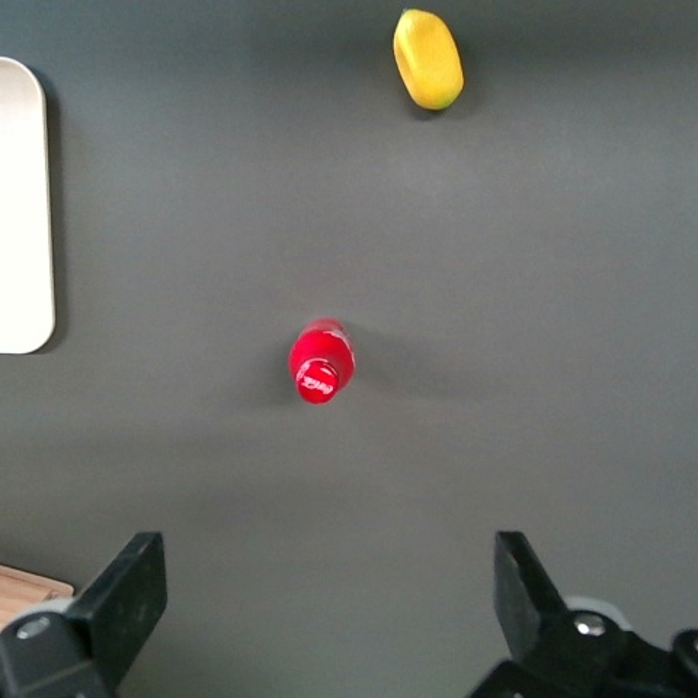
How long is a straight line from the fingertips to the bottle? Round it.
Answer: 25 centimetres.
